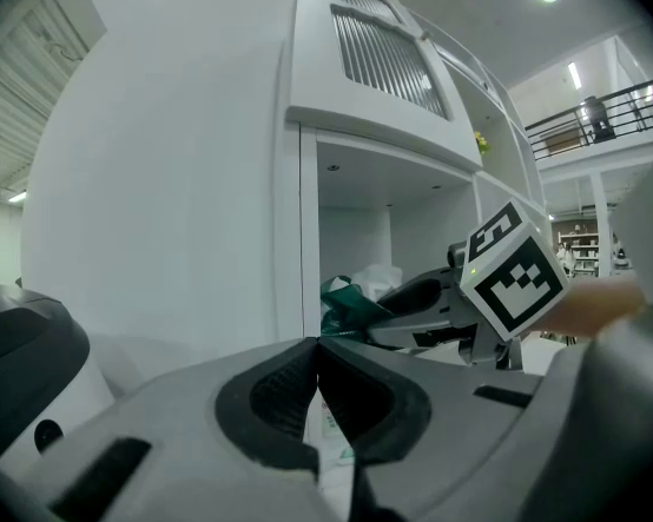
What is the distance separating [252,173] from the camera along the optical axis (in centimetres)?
35.1

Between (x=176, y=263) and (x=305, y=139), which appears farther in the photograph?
(x=176, y=263)

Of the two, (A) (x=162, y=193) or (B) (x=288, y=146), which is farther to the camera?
(A) (x=162, y=193)

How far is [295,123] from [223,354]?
462 millimetres

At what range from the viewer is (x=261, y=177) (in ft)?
1.167

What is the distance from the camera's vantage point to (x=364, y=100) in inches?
5.54

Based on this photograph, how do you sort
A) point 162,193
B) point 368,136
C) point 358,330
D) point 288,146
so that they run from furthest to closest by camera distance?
point 162,193
point 358,330
point 368,136
point 288,146

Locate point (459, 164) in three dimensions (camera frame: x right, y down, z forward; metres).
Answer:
(0.192, -0.135, 0.204)

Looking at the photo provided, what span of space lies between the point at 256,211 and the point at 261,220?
0.077ft

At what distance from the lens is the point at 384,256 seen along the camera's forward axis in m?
0.440

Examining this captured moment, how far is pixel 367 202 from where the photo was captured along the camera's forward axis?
14.05 inches

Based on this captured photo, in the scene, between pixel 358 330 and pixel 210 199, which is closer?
pixel 358 330

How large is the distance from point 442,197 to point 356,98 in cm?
23.3

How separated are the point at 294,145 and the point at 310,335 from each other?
0.548 feet

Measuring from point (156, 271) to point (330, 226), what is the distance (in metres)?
0.421

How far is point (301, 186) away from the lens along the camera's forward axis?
14.0cm

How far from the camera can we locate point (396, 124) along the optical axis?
15.3 centimetres

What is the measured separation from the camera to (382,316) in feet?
0.639

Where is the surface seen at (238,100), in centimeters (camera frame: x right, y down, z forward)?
(-22.0, -41.1, 32.5)

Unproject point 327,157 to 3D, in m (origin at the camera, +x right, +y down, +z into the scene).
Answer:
(0.002, -0.112, 0.175)

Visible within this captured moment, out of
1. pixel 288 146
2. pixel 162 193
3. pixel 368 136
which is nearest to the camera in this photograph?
pixel 288 146

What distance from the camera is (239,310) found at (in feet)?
1.183

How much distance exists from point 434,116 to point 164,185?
1.767 feet
